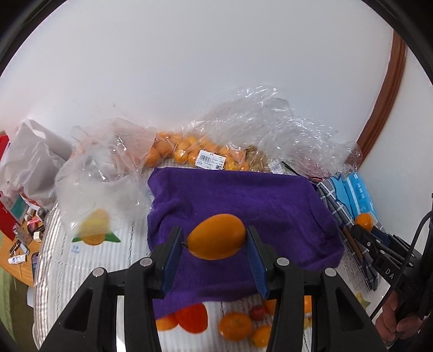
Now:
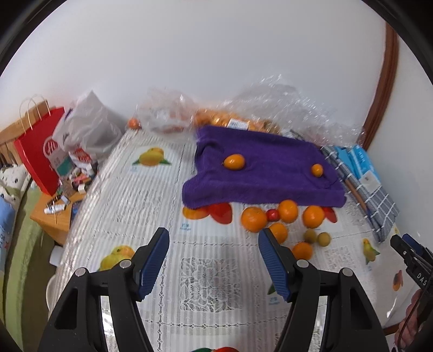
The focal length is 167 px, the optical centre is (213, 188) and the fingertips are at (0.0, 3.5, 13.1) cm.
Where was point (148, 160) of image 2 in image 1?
[91, 236]
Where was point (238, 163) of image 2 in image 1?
[211, 242]
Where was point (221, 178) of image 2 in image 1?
[190, 286]
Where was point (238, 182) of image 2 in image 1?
[213, 286]
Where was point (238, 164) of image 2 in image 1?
[212, 243]
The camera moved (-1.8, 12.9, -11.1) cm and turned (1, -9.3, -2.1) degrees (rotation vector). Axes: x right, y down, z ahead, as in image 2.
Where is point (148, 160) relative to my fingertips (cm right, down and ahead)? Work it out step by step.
Same point in image 1: (91, 236)
Lens distortion: too large to triangulate
Depth by eye ≈ 34.0 cm
Right of the camera ≈ -14.1 cm
Down from the camera ≈ -6.0 cm
Offset = (right, down, depth) − fingertips = (-14.1, -6.0, 34.0) − (0.0, 3.5, 13.1) = (-14.1, -9.5, 20.9) cm
Would the fingertips close on that exact spot? no
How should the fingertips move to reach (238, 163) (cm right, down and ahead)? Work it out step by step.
Same point in image 1: (211, 242)
Lens distortion: small
With the camera's turn undone = (211, 242) rotated by (-1, 9.3, 2.1) degrees = (236, 246)
Disparity in y = 246 − 163 = 83 px
Pixels from centre = 246 − 188 = 58 px
Depth = (focal length × move down − pixels from centre × move ahead) ÷ disparity = (167 × 12.9 − 58 × (-11.1)) ÷ 83 = (2154.3 − (-643.8)) ÷ 83 = 2798.1 ÷ 83 = 33.7 cm
Right of the camera = (x − centre x) × depth ÷ focal length = (238 − 213) × 33.7 ÷ 167 = 5.0 cm
Down from the camera = (y − centre y) × depth ÷ focal length = (163 − 188) × 33.7 ÷ 167 = -5.0 cm
Offset = (right, down, depth) − fingertips = (5.0, -5.0, 33.7) − (0.0, 3.5, 13.1) = (5.0, -8.5, 20.6) cm
Would the fingertips close on that exact spot? no
